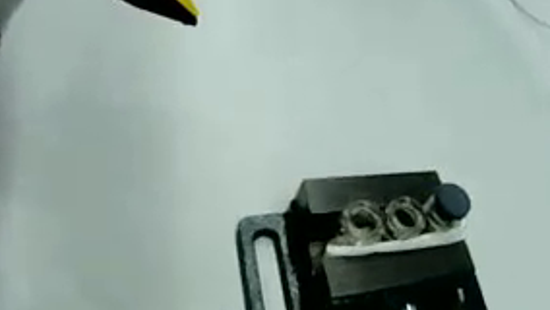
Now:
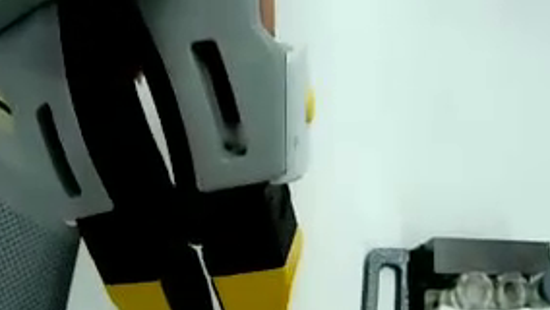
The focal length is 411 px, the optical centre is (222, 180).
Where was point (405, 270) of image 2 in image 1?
[283, 235]
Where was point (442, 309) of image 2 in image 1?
[331, 250]
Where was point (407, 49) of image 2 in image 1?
[258, 40]
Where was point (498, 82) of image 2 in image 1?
[355, 57]
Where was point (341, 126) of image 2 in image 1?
[195, 112]
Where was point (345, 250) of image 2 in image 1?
[213, 226]
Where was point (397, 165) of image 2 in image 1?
[258, 139]
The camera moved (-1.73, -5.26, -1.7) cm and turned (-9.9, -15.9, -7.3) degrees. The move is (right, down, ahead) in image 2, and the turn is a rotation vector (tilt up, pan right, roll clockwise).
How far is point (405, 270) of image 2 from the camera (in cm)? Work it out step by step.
Match in image 1: (283, 235)
Lens distortion: too large to triangulate
Depth by eye ≈ 22.0 cm
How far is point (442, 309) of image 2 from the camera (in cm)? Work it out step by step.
Match in image 1: (331, 250)
Lens distortion: too large to triangulate
Depth by eye ≈ 17.2 cm
